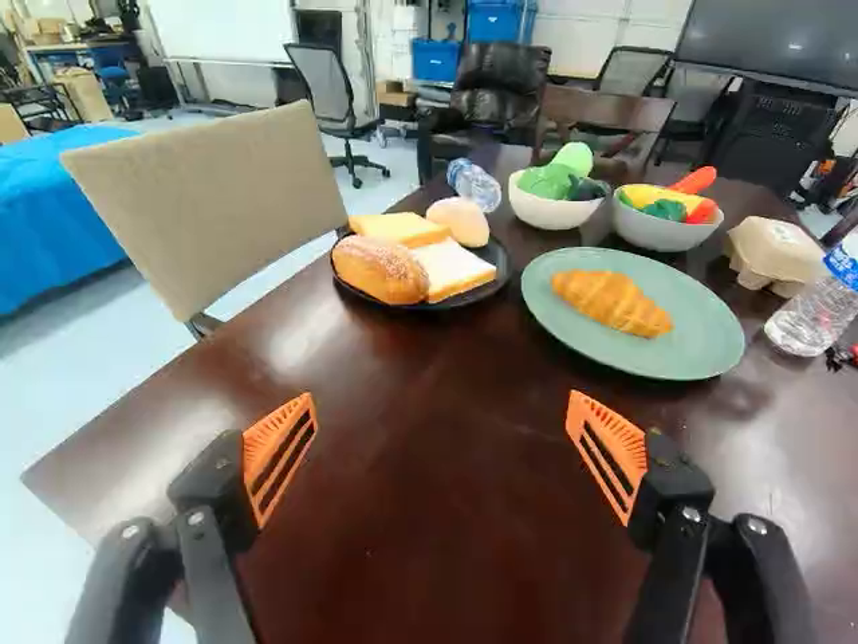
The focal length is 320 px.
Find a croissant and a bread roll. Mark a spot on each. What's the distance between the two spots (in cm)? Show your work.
Croissant: pixel (613, 299), depth ≈ 37.2 cm
Bread roll: pixel (381, 270), depth ≈ 35.2 cm
Offset across the image ≈ 26.7 cm
Depth offset = 37.2 - 35.2 = 2.0 cm
Straight-line distance = √(offset across the image² + depth offset²) = √(26.7² + 2.0²) = 26.8 cm
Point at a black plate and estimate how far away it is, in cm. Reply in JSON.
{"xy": [499, 267], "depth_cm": 46.5}
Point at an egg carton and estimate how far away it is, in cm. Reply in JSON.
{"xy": [775, 255], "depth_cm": 43.3}
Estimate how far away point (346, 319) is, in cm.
37.9
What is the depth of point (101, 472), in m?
0.23
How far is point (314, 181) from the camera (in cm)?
71.6
